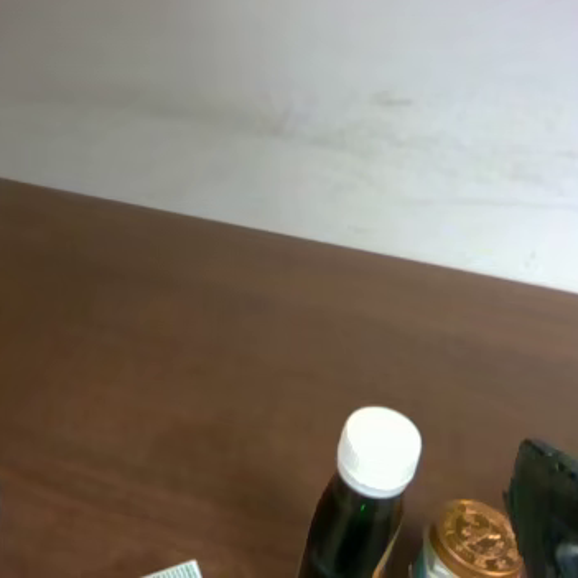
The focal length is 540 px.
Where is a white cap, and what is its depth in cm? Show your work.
Position in the image: (377, 456)
Edges: (367, 496), (389, 408)
Apparent size = √((389 − 367)² + (496 − 408)²) = 91 px
Physical size ≈ 3.5 cm
Depth = focal length × physical size / apparent size = 540 × 3.5 / 91 = 20.8 cm
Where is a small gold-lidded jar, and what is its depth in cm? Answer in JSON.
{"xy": [470, 550], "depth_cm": 23.2}
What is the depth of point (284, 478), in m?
0.322
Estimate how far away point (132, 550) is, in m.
0.270
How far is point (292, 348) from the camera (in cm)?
44.2
